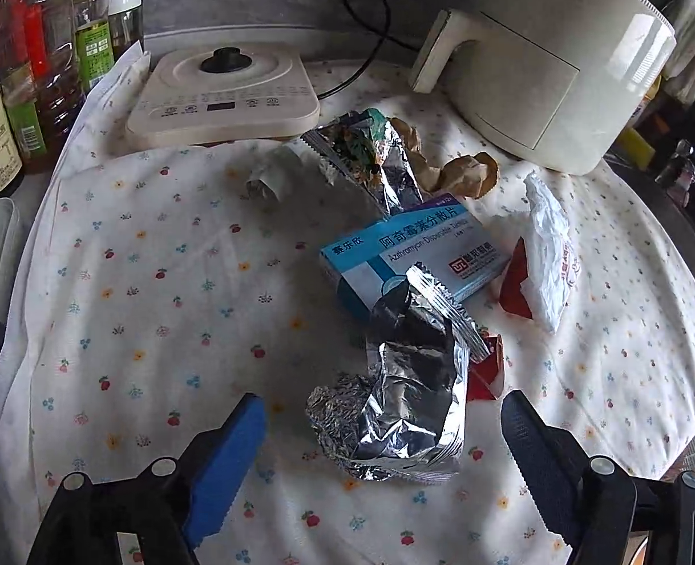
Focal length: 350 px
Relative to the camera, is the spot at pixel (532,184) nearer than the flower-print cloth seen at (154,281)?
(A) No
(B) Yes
A
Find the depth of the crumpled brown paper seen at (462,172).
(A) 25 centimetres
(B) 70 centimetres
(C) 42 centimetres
A
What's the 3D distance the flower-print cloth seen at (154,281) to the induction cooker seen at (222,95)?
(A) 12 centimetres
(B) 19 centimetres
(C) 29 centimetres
B
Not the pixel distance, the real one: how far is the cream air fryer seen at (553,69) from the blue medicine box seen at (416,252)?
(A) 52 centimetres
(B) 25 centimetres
B
